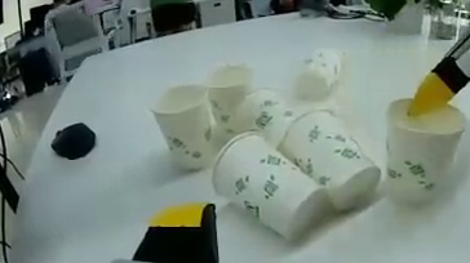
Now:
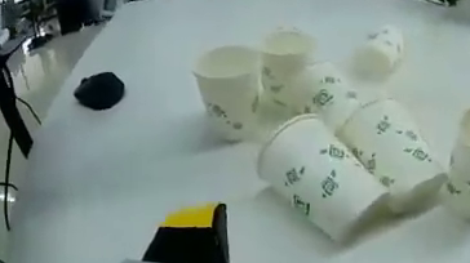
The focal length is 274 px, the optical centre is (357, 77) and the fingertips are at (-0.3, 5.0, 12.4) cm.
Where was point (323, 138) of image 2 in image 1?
[263, 150]
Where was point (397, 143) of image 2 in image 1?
[328, 147]
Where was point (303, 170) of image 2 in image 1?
[248, 178]
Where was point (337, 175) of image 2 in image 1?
[276, 179]
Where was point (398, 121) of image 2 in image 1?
[328, 129]
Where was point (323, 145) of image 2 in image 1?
[262, 155]
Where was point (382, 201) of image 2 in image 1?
[324, 198]
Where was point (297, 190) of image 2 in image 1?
[246, 196]
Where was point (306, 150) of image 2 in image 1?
[249, 162]
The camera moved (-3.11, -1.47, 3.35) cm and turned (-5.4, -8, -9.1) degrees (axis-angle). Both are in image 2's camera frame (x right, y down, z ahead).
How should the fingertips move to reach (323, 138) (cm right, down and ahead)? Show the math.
Same point in image 1: (263, 150)
Lens distortion: too large to triangulate
Depth ≈ 19.5 cm
Right of the camera ≈ -2.5 cm
Down from the camera ≈ 4.5 cm
Offset = (right, down, depth) - fingertips = (-2.5, 4.5, 19.5) - (-0.3, 5.0, 12.4) = (-2.2, -0.5, 7.1) cm
Between the fingers? no
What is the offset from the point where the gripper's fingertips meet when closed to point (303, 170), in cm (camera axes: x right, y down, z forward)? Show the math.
Same point in image 1: (248, 178)
Lens distortion: too large to triangulate
Depth ≈ 17.6 cm
Right of the camera ≈ -3.7 cm
Down from the camera ≈ 6.3 cm
Offset = (right, down, depth) - fingertips = (-3.7, 6.3, 17.6) - (-0.3, 5.0, 12.4) = (-3.4, 1.3, 5.2) cm
Between the fingers? no
